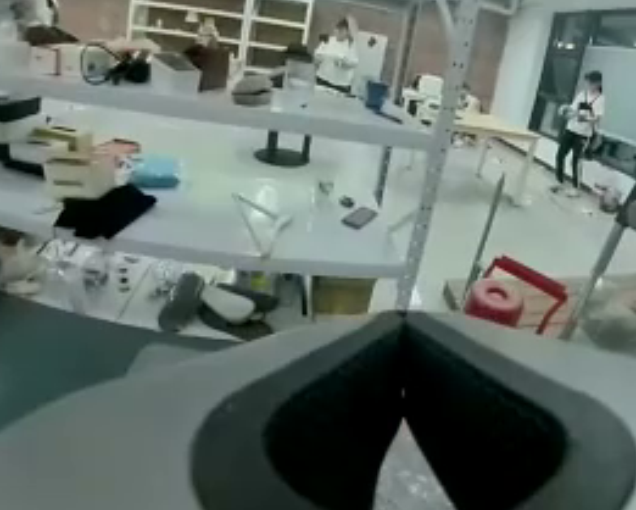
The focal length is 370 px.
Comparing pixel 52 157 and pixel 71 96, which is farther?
pixel 52 157

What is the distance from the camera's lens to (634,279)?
196.6 centimetres

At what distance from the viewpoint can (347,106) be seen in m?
1.103

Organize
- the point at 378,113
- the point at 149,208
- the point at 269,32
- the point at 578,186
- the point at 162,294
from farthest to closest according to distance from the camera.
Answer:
the point at 269,32, the point at 578,186, the point at 162,294, the point at 149,208, the point at 378,113

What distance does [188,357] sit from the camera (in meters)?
0.940

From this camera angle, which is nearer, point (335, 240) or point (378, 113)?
point (378, 113)

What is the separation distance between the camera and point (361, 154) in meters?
4.076

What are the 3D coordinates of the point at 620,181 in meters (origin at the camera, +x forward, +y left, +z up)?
(3.315, -3.421, 0.612)

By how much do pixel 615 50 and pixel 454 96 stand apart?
179.82 inches

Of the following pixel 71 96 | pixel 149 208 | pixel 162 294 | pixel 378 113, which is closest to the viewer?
pixel 71 96

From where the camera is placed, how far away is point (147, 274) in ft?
5.264

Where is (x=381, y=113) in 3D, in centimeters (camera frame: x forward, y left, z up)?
(106.3, -18.9, 42.9)

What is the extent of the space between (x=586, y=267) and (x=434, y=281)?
1.312m

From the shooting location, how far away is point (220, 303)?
56.67 inches

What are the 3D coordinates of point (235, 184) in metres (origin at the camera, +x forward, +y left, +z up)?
(1.493, 0.339, 0.273)

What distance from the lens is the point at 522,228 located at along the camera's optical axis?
2895mm

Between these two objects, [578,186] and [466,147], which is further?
[466,147]

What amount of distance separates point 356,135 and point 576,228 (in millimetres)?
3074

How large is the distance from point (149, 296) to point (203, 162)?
6.634ft

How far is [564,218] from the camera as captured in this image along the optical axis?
315.0 centimetres

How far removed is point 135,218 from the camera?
116.0 centimetres

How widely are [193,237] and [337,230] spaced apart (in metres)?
0.466

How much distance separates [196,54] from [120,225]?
557 mm
